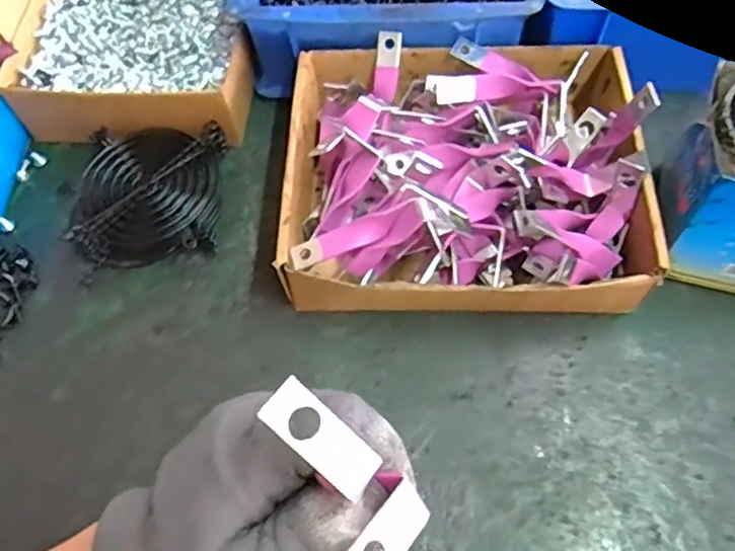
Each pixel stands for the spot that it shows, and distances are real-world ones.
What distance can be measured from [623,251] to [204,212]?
0.884ft

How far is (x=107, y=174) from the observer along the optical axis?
0.419 meters

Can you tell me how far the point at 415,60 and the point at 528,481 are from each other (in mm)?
279

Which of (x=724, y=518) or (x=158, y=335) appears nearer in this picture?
(x=724, y=518)

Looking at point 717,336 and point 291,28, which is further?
point 291,28

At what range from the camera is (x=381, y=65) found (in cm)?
43.1

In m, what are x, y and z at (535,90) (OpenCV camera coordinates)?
(0.107, -0.118, 0.404)

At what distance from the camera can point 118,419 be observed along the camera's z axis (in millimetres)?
380

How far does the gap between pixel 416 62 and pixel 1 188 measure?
299 millimetres

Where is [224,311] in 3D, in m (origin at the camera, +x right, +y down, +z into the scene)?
(-0.092, 0.023, 0.406)

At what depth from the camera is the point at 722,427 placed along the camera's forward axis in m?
0.358

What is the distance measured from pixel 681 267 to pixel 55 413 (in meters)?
0.384

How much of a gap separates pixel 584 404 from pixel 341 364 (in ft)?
0.473

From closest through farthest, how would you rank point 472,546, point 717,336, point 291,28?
point 472,546 → point 717,336 → point 291,28

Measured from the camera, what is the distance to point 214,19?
478 millimetres

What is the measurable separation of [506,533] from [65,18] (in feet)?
1.535

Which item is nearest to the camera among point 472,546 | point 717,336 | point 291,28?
point 472,546

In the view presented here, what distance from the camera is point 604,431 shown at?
1.172 ft

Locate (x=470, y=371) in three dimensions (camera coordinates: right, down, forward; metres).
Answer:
(0.061, 0.057, 0.376)

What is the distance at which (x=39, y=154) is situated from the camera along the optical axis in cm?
46.3

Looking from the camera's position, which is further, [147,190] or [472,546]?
[147,190]

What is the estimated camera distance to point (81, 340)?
0.398m

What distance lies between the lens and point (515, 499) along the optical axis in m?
0.345
